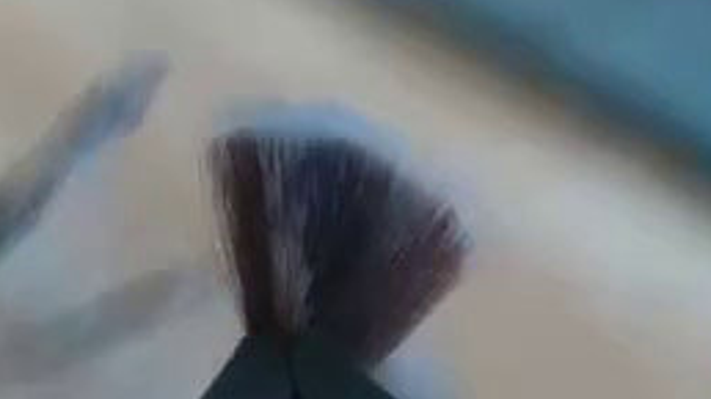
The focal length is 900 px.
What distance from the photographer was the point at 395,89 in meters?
0.517

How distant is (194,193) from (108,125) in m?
0.067

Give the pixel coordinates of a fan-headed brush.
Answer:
(326,251)

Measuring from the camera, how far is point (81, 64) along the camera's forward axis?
0.484 metres

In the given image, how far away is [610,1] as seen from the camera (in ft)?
9.103

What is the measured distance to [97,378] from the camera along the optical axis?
33.2 cm

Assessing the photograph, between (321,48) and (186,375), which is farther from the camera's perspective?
(321,48)

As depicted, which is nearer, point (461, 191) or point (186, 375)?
point (186, 375)

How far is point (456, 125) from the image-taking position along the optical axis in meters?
0.501

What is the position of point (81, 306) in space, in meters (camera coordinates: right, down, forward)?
(-0.114, 0.044, 0.356)

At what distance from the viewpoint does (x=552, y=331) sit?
396 millimetres

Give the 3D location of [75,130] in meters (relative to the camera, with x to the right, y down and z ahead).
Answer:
(-0.142, -0.035, 0.440)

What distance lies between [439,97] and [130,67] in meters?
0.174

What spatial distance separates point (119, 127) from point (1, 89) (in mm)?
71

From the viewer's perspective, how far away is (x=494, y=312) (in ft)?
1.307

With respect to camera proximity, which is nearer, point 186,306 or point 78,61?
point 186,306

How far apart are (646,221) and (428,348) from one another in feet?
0.496

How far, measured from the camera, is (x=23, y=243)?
0.377m
